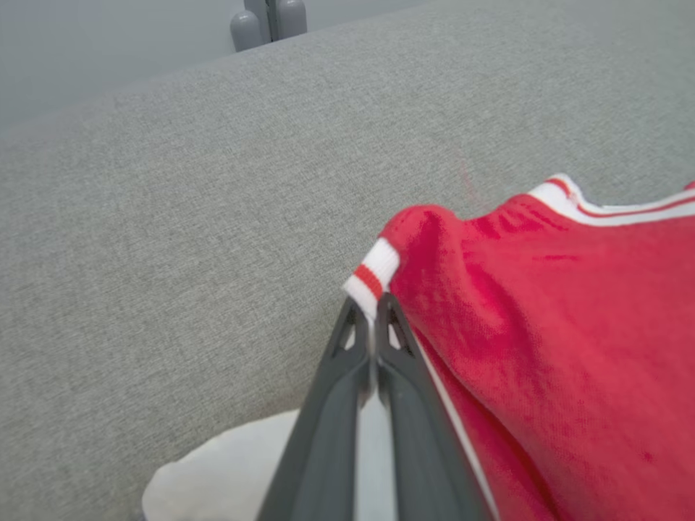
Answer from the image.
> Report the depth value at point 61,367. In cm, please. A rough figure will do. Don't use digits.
Fifteen centimetres
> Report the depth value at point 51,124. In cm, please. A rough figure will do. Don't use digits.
Twenty-two centimetres
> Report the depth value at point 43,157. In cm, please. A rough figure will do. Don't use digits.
Twenty-one centimetres
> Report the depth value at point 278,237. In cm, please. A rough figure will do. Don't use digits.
Eighteen centimetres
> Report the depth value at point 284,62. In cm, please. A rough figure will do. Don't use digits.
Twenty-five centimetres
